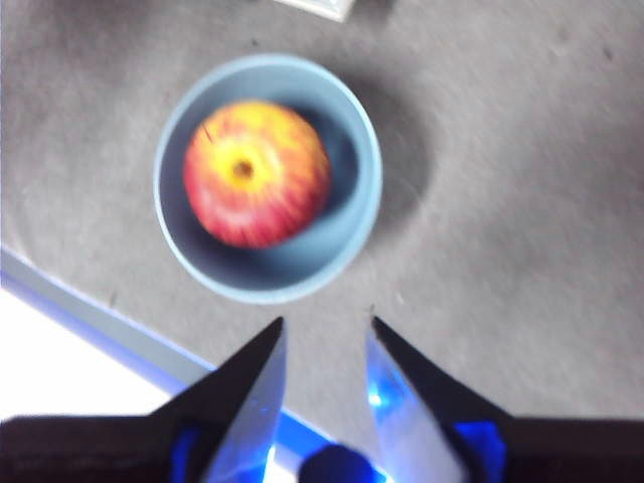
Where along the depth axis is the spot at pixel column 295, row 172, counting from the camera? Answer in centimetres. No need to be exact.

The camera is 22 centimetres from the spot at pixel column 295, row 172.

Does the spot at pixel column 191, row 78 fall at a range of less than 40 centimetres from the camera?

yes

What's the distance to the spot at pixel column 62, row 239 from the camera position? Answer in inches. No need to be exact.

It's about 13 inches away.

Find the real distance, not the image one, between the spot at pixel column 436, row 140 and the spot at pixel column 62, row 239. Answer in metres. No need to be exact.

Looks like 0.27 metres.

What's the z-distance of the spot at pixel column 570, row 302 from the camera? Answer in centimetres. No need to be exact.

That's 24 centimetres.

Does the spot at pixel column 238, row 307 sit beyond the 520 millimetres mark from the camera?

no

